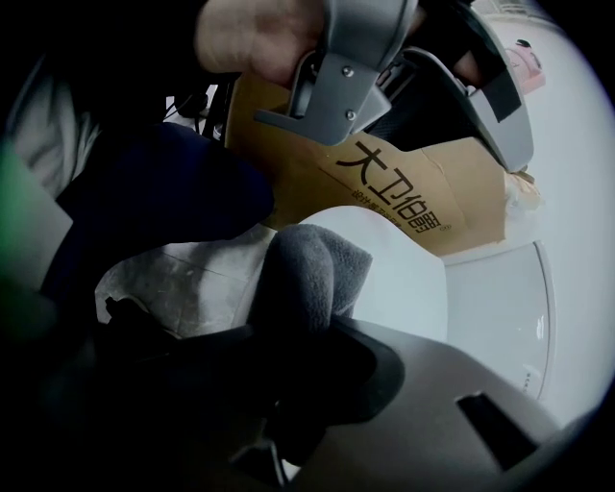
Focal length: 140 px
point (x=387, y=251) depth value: 8.2 inches
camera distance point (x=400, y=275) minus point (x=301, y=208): -7.4 inches
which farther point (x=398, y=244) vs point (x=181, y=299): point (x=181, y=299)
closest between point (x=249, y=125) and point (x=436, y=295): point (x=249, y=125)
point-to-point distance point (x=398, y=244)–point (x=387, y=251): 1.4 inches
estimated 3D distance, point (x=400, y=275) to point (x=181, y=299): 22.6 inches
